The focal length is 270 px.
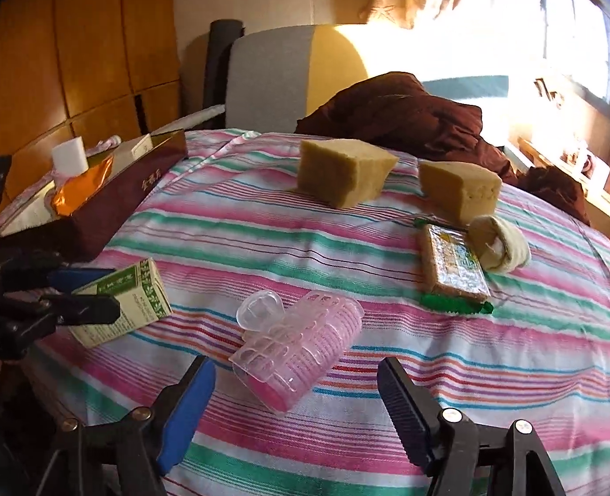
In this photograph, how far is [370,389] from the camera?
126 mm

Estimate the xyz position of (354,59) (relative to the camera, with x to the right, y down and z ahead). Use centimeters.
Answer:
(18.5, -70.2, 81.0)

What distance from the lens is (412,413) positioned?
7.2 cm

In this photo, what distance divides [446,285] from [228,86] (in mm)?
1194

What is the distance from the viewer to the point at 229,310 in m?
0.166

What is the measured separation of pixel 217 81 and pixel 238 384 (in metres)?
1.340

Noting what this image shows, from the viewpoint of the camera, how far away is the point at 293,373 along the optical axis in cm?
10.5

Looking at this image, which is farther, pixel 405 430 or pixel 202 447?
pixel 202 447

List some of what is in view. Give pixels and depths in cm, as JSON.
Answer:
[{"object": "dark red box", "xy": [120, 196], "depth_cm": 24.4}, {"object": "pink hair roller", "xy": [297, 351], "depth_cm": 11.1}, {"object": "cream bandage roll", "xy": [499, 243], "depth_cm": 18.6}, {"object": "striped cloth", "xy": [341, 250], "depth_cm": 22.3}, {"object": "green-edged cracker packet", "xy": [452, 263], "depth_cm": 18.8}]

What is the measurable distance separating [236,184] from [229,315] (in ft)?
0.615

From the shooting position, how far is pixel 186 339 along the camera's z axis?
5.72 inches

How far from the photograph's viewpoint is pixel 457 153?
0.389 m

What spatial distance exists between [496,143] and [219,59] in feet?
4.002

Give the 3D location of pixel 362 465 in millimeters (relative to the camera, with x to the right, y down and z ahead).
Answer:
(28, 99, 94)

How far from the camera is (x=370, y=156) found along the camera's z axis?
0.830 feet

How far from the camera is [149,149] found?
350 mm

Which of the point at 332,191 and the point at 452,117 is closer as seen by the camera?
the point at 332,191

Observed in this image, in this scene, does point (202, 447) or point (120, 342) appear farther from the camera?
point (120, 342)
